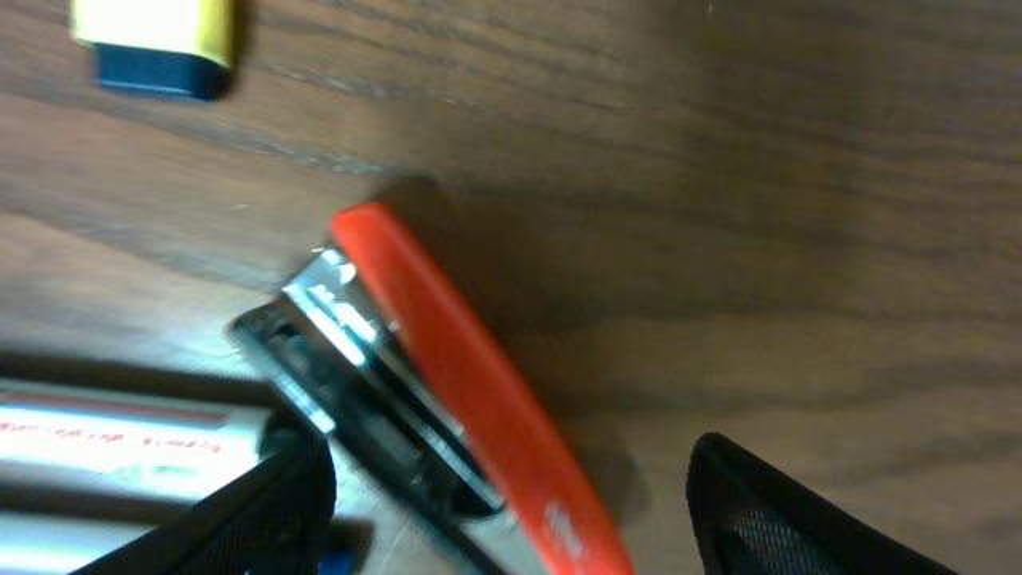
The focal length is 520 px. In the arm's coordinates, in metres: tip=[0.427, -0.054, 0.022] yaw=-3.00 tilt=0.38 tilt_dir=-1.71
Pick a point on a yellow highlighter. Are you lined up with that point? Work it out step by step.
Yellow highlighter: at (157, 40)
Spot straight below the gripper: (498, 448)
Offset right in the image ≈ -0.067 m
Offset up in the image ≈ 0.081 m
Image right, in the arm's axes = (cos(yaw), sin(yaw)) = (cos(-3.00), sin(-3.00)) = (-0.990, -0.141)
Image up, in the arm's axes = (-sin(yaw), cos(yaw)) = (0.141, -0.990)
Move = offset right · image right + offset up · image up = -0.067 · (-0.990, -0.141) + 0.081 · (0.141, -0.990) = (0.078, -0.071) m
Goal = tip + move = (0.427, -0.054) + (0.078, -0.071) = (0.505, -0.125) m
Distance to move = √(0.078² + (-0.071)²) = 0.105 m
Lined up (within 0.02 m)? 0.105 ≥ 0.02, so no
